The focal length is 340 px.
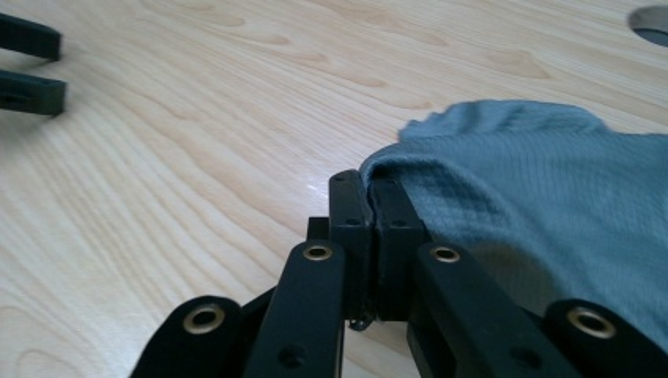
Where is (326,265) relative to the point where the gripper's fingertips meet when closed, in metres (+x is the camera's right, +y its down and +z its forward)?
(-0.010, 0.007, -0.043)

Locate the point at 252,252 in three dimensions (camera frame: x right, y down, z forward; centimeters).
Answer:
(-3.8, 3.0, 16.2)

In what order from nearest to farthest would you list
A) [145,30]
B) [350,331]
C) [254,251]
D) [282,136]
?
[350,331]
[254,251]
[282,136]
[145,30]

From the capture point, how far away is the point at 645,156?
161 mm

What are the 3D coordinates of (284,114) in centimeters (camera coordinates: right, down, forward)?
(-3.0, -4.7, 21.2)

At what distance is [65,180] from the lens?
0.198 m

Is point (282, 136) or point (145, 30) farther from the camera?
point (145, 30)

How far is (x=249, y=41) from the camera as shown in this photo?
10.06 inches

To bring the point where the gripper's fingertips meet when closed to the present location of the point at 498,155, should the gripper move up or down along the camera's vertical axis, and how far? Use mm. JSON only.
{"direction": "up", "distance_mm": 25}

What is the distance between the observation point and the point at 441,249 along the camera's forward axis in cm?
7.5

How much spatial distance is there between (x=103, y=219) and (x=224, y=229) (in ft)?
0.227

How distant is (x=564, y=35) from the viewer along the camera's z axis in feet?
0.749

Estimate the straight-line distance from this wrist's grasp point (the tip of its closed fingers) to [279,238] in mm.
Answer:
64

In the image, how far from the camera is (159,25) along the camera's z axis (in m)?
0.279

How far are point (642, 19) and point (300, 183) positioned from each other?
10.58 inches

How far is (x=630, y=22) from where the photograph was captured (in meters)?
0.236

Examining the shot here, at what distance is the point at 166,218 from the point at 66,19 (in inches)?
9.82

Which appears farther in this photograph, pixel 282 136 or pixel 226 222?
pixel 282 136

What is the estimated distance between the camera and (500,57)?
0.729 ft

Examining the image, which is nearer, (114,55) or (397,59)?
(397,59)

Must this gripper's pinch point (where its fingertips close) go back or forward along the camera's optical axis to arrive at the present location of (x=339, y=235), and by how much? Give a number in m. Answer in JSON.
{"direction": "back", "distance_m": 0.032}

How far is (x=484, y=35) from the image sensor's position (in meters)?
0.235

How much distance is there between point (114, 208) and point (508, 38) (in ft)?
0.879

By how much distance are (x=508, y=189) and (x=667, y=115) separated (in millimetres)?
113

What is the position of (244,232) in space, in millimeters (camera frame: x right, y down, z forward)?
(-43, 21, 168)

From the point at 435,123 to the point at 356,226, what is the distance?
13.2 centimetres

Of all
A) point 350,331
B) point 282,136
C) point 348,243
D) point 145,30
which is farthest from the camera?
point 145,30
